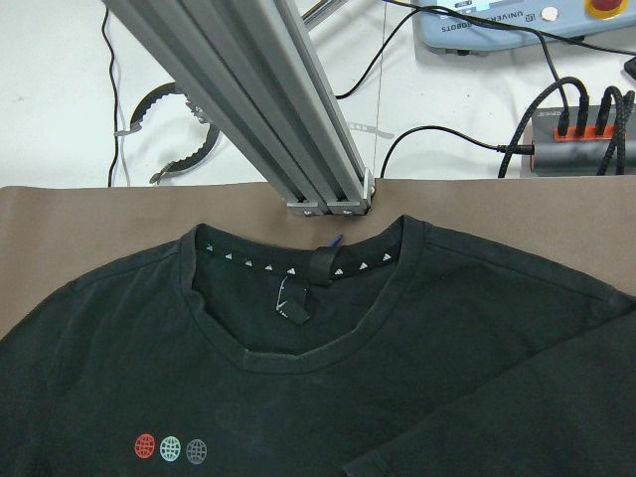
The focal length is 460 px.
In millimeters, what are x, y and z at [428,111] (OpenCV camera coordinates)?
(120, -137, 504)

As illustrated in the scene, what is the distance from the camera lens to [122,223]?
437 mm

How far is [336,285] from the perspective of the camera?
356mm

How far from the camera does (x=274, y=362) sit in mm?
347

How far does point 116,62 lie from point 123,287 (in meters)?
0.415

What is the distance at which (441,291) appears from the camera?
33.3 cm

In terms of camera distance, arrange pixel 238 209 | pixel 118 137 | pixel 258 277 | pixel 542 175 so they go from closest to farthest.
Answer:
pixel 258 277 → pixel 238 209 → pixel 542 175 → pixel 118 137

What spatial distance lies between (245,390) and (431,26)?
0.418 m

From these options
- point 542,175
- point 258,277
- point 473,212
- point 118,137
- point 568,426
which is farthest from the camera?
point 118,137

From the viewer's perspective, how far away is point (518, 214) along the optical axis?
0.339 metres

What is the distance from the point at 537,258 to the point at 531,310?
3.6 cm

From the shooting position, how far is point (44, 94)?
0.692 m

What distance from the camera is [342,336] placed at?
33.9 centimetres

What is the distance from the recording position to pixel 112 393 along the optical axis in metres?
0.382

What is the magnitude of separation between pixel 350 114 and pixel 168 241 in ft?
0.831

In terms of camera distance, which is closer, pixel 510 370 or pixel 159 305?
pixel 510 370

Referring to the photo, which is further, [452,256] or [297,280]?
[297,280]

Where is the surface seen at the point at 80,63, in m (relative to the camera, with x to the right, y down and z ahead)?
(-0.359, -0.262, 0.691)

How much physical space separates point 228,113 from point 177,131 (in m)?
0.380

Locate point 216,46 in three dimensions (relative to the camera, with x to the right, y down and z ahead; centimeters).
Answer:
(-4.5, -8.3, 19.9)

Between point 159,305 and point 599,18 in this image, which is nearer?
point 159,305

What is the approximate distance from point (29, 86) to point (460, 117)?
64.6cm

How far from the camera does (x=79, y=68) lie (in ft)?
2.257
